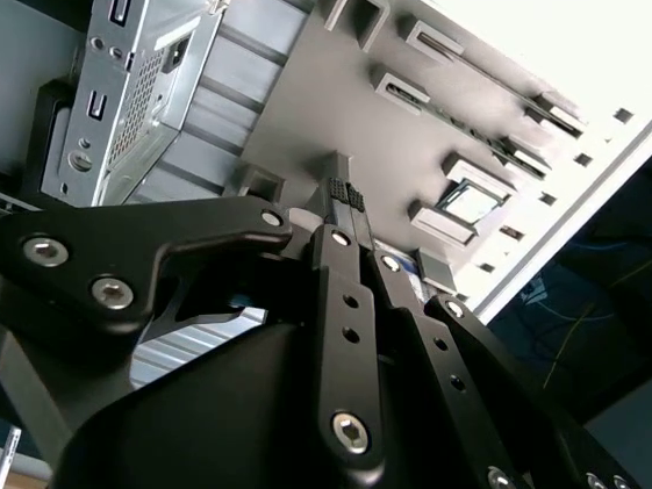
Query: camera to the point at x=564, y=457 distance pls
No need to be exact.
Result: Its depth is about 3 inches.
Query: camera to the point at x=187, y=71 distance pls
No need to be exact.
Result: Its depth is about 13 inches.
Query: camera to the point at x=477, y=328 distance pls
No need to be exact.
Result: Its depth is about 5 inches.
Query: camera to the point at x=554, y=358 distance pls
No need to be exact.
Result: Its depth is about 63 inches.
